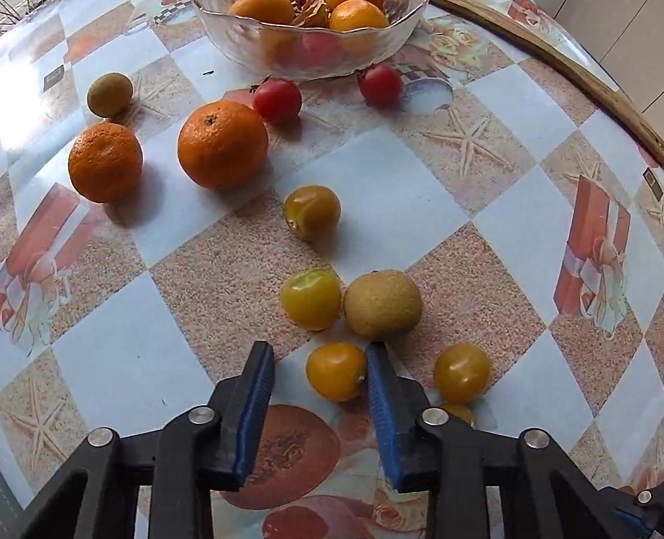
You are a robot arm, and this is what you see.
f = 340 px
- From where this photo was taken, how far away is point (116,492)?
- approximately 0.052 m
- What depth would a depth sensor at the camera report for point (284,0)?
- approximately 0.145 m
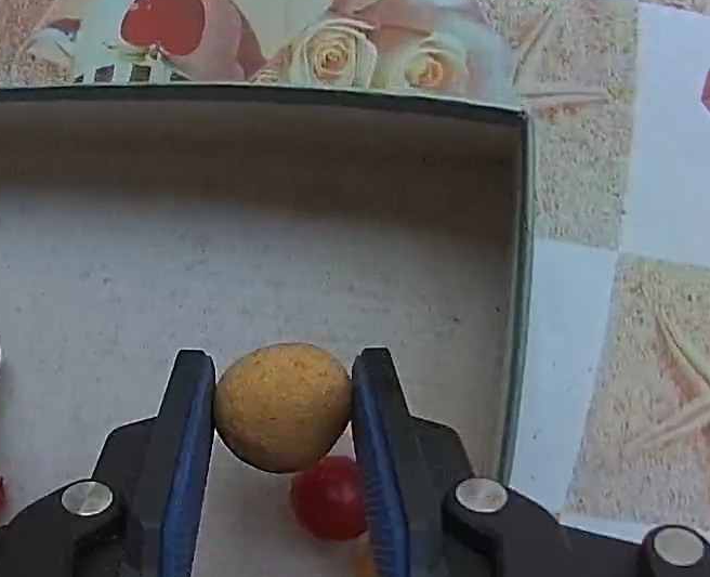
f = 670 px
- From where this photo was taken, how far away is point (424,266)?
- approximately 0.155 m
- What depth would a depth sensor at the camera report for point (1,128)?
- approximately 0.162 m
